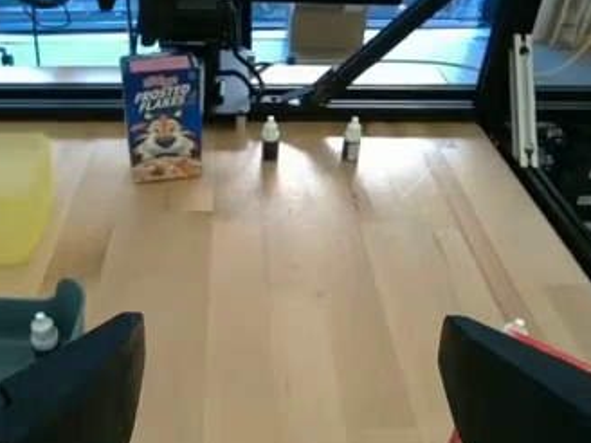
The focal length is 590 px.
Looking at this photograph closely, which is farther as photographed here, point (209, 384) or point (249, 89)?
point (249, 89)

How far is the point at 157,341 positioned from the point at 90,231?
6.19 inches

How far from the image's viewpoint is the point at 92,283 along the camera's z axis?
1.560 feet

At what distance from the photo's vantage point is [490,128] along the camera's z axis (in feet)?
2.440

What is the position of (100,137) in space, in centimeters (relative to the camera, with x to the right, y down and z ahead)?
(-23.2, -9.9, 67.2)

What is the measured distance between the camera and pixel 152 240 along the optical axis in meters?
0.526

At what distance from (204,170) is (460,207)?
26.8 cm

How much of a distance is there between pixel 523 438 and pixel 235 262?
1.432 ft

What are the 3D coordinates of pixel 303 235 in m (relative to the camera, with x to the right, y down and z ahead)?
(0.006, 0.013, 0.550)

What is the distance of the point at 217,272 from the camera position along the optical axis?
1.634 feet

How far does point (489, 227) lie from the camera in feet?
1.901

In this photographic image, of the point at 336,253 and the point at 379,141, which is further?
the point at 379,141

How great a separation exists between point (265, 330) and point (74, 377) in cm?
37.9

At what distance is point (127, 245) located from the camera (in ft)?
1.701

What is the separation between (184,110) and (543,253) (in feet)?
1.185

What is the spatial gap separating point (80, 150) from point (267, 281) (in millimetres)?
299

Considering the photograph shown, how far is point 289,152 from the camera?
26.41 inches

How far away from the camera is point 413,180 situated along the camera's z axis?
640 millimetres

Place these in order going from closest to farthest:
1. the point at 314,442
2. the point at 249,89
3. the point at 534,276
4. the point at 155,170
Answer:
the point at 314,442
the point at 534,276
the point at 155,170
the point at 249,89

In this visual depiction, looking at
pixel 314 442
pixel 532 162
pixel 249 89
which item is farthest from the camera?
pixel 249 89

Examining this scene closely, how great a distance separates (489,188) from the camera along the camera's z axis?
637 millimetres

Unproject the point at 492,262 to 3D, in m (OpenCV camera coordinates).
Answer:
(0.174, 0.037, 0.538)

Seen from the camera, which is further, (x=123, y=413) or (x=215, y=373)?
(x=215, y=373)
